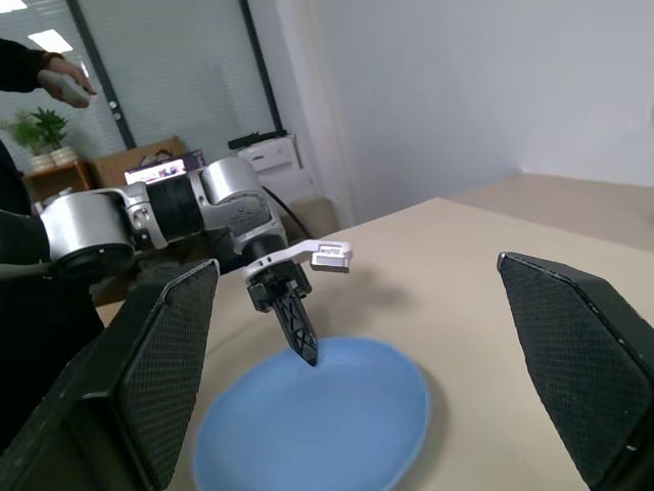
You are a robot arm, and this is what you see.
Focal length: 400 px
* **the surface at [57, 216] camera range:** 34.1 centimetres
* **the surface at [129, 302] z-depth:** 7.2 centimetres
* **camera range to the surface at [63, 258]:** 33.0 centimetres
